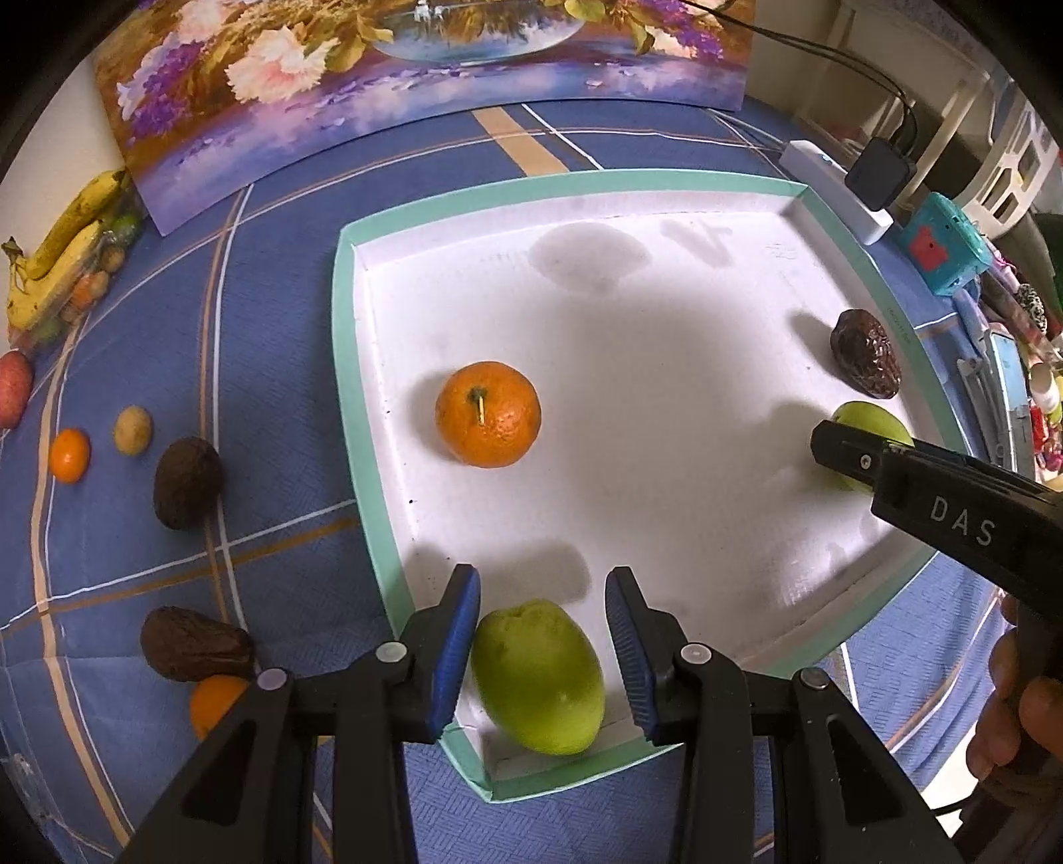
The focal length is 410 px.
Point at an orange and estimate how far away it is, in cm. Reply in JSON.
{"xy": [489, 415], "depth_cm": 12.3}
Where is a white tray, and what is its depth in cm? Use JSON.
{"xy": [666, 310], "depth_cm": 17.2}
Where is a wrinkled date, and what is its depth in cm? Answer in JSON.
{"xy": [862, 346], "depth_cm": 14.6}
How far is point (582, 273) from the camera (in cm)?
17.5
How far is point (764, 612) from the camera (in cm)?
13.7
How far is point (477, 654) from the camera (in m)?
0.105
